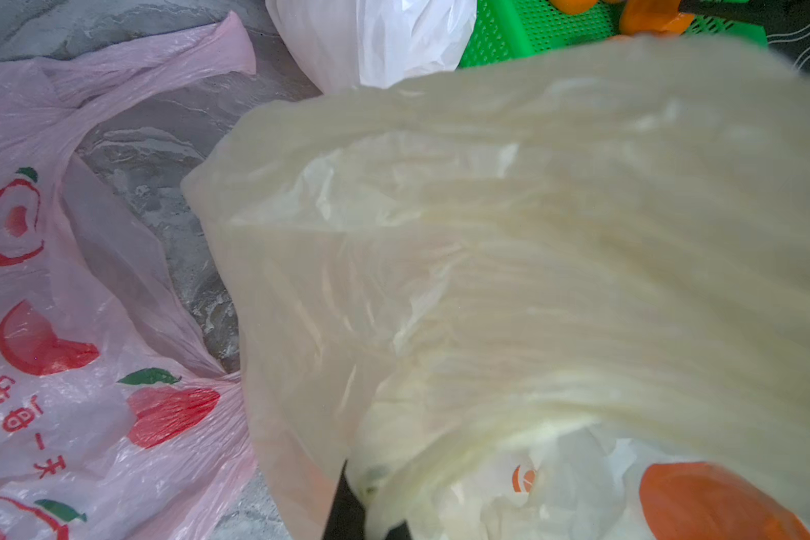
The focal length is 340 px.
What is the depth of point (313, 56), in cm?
23.6
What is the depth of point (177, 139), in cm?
26.6
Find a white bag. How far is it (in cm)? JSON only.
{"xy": [357, 41], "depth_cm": 20.7}
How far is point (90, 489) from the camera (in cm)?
20.2
